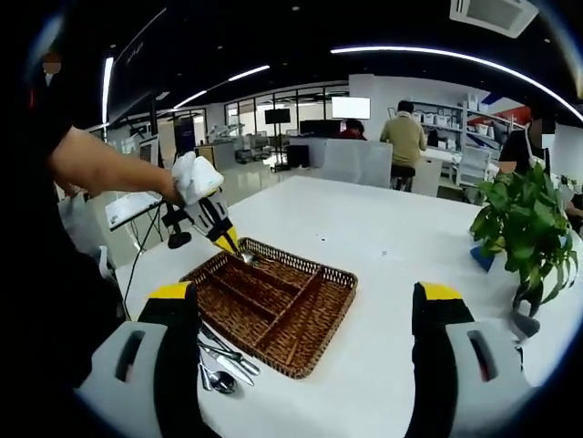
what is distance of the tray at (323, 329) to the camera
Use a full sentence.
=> Along the camera's viewing axis, the tray at (323, 329) is 0.3 meters out.
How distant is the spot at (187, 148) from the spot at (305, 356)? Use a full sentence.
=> The vector from the spot at (305, 356) to the spot at (187, 148) has a length of 6.5 meters.
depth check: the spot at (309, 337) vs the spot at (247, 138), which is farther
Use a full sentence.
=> Depth comparison of the spot at (309, 337) and the spot at (247, 138): the farther is the spot at (247, 138).
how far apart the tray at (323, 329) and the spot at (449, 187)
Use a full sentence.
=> The straight-line distance between the tray at (323, 329) and the spot at (449, 187) is 3.0 meters.
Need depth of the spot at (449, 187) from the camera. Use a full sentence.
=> The range from the camera to the spot at (449, 187) is 2.3 meters.
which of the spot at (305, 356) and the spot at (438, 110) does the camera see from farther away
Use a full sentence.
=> In terms of distance to the camera, between the spot at (305, 356) and the spot at (438, 110) the larger belongs to the spot at (438, 110).
